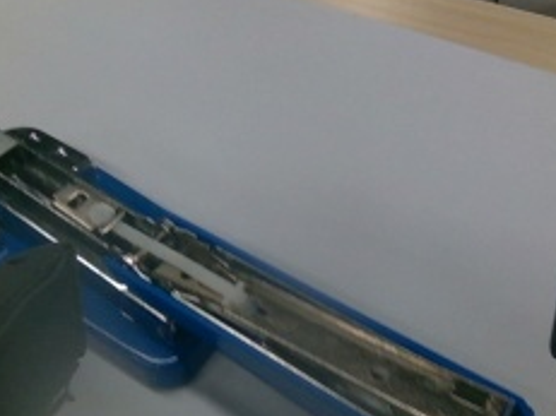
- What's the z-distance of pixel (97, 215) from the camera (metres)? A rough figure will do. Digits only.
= 0.16
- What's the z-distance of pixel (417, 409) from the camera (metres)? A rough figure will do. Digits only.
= 0.11
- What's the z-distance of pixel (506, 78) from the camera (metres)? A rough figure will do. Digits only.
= 0.26
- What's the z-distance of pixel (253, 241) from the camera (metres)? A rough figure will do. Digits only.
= 0.19
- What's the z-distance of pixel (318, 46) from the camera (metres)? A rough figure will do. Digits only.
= 0.28
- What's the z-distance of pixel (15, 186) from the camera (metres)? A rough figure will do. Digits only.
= 0.17
